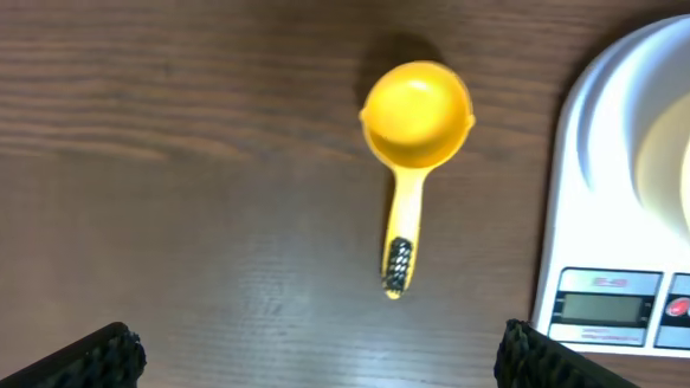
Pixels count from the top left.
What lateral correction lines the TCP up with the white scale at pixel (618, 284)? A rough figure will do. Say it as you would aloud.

right by twenty centimetres

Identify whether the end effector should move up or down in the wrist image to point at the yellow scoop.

up

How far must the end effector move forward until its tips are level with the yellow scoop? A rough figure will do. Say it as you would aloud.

nineteen centimetres

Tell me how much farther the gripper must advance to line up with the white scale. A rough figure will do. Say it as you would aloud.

fourteen centimetres

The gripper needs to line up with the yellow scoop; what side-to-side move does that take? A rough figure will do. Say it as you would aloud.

right by six centimetres

